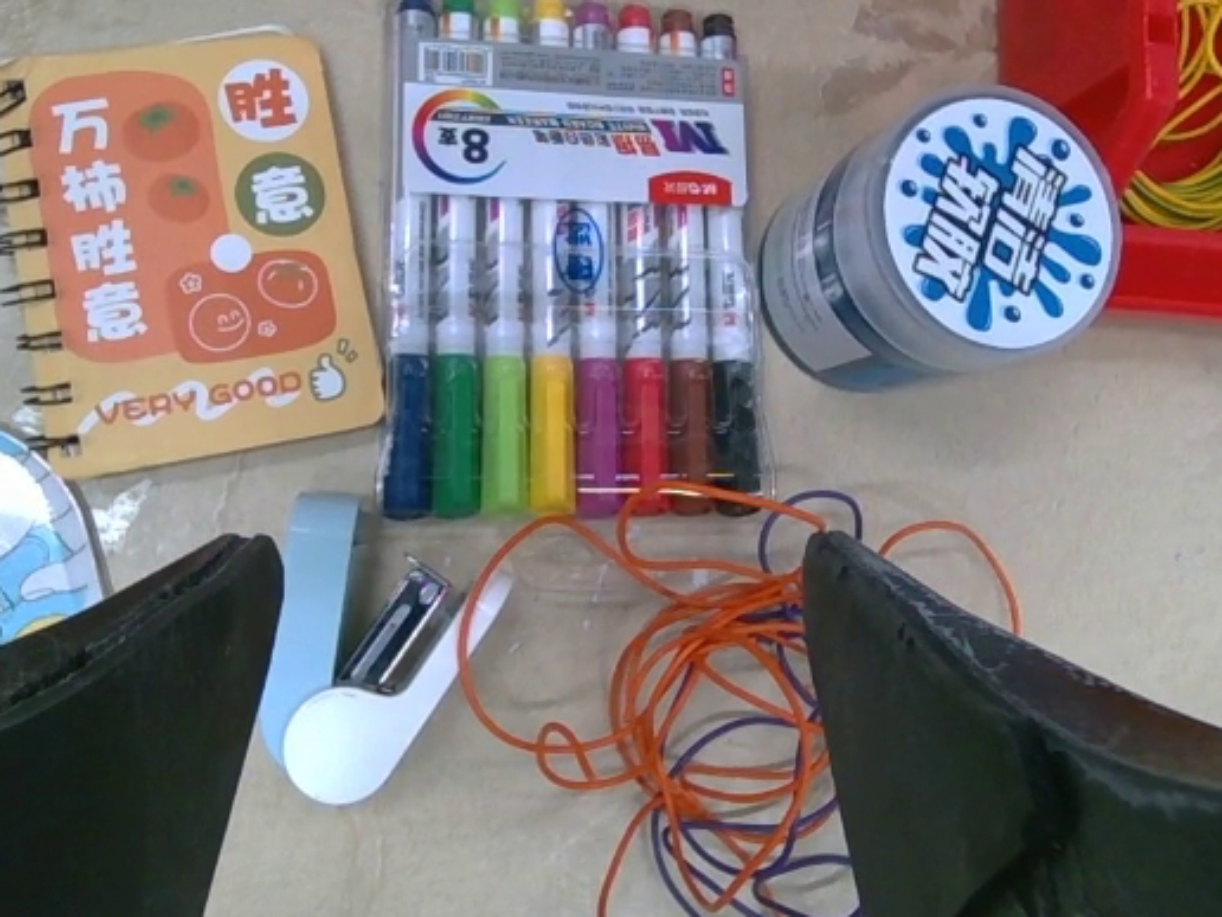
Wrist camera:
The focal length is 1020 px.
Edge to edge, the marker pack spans 0.094 m.
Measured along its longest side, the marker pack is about 0.141 m.
